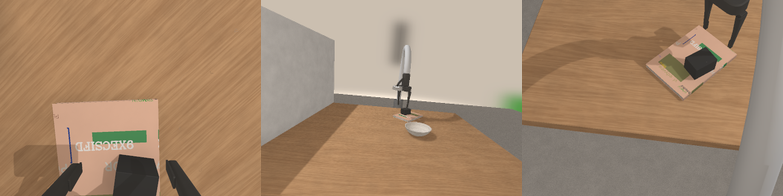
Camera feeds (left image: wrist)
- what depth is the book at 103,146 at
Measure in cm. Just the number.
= 17.8
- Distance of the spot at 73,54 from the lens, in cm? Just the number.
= 18.1
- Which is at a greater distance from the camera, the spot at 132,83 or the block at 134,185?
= spot at 132,83
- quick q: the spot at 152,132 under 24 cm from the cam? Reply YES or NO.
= YES
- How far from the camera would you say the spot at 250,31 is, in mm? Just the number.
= 176
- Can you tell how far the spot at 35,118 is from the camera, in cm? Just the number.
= 18.8
